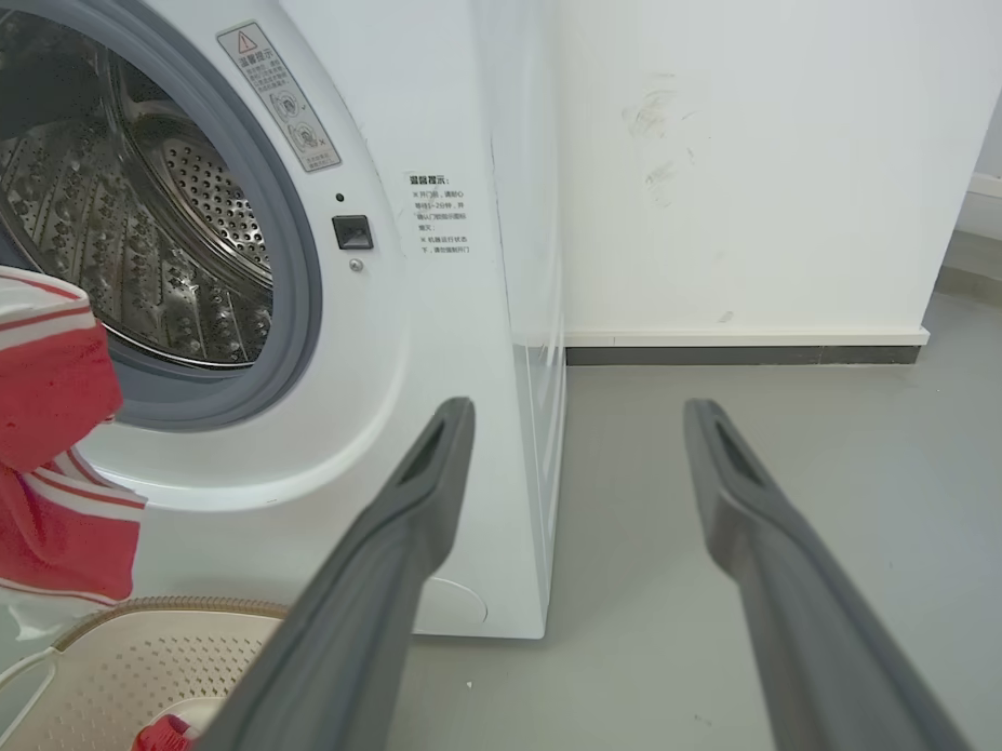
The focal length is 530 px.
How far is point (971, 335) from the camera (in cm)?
109.5
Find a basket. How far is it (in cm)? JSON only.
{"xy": [152, 660], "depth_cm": 52.3}
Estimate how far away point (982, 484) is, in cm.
76.4
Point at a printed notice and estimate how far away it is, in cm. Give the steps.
Pixel: (436, 196)
Opposite edges: (434, 175), (447, 254)
Apparent span = √((447 − 434)² + (254 − 175)²) = 80 px
Real span ≈ 4.6 cm
Distance from the camera = focal length × real span ÷ apparent span = 530 × 4.6 ÷ 80 = 30.5 cm
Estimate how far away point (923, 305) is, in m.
0.957
